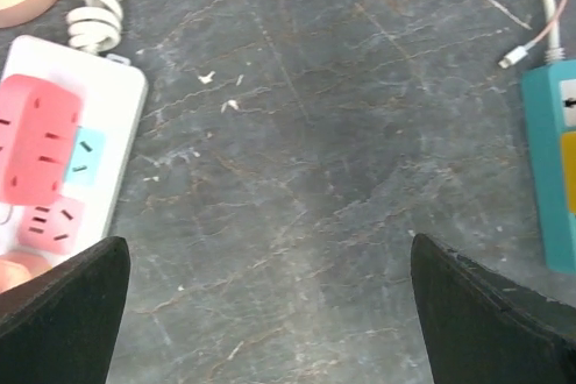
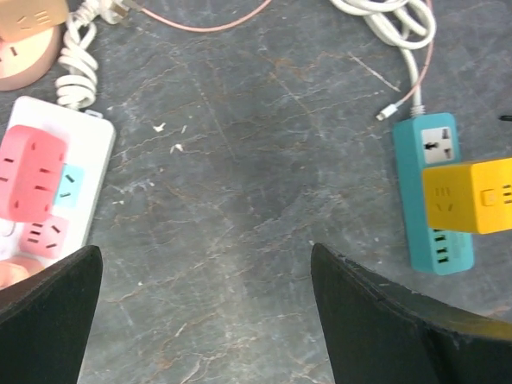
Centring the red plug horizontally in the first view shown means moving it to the right.
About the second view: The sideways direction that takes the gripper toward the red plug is left.
